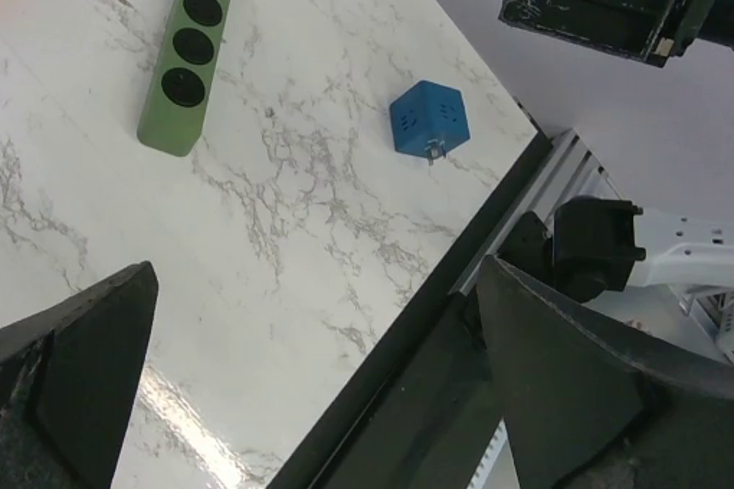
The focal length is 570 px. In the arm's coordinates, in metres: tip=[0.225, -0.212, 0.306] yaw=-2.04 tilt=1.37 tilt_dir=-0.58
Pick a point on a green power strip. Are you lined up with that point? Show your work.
Green power strip: pixel (170, 128)
Going straight down, the gripper lands at: (108, 401)
Gap right in the image ≈ 0.010 m
Gap up in the image ≈ 0.204 m
Image right, in the arm's axes = (cos(yaw), sin(yaw)) = (cos(-2.04), sin(-2.04)) = (-0.452, -0.892)
Image up, in the arm's axes = (-sin(yaw), cos(yaw)) = (0.892, -0.452)
Move = gap right × image right + gap up × image up = 0.010 × (-0.452, -0.892) + 0.204 × (0.892, -0.452) = (0.177, -0.101) m
New position = tip + move = (0.225, -0.212) + (0.177, -0.101) = (0.402, -0.313) m
Distance to move = √(0.177² + (-0.101)²) = 0.204 m
Lined up (within 0.02 m)? 0.204 ≥ 0.02, so no
